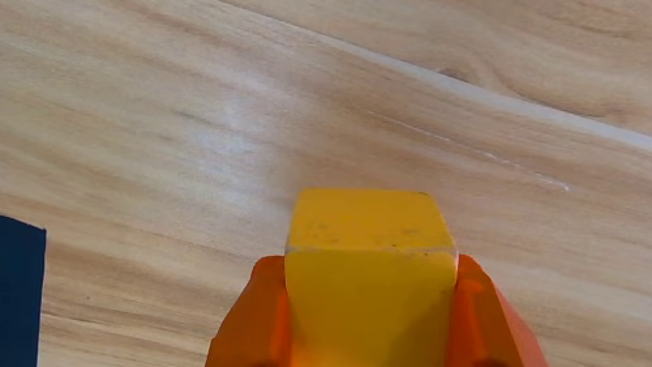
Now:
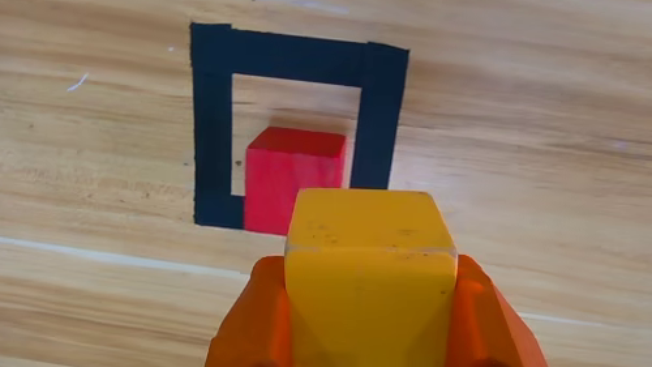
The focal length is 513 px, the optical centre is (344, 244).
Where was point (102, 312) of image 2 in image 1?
out of view
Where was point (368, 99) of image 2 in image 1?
out of view
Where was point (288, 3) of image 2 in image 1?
out of view
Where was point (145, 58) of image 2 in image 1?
out of view
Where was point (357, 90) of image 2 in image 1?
out of view
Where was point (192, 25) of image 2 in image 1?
out of view
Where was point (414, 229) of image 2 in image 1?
moved
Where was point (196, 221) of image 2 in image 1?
out of view
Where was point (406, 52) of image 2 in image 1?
[41, 232]
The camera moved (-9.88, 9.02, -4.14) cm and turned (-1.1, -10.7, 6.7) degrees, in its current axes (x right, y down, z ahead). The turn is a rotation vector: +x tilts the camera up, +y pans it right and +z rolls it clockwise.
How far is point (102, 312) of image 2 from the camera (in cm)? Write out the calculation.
Match in image 1: out of view, so can't triangulate
Depth ~ 31.8 cm
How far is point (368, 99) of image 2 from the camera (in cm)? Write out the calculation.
Match in image 1: out of view, so can't triangulate
Depth ~ 24.4 cm
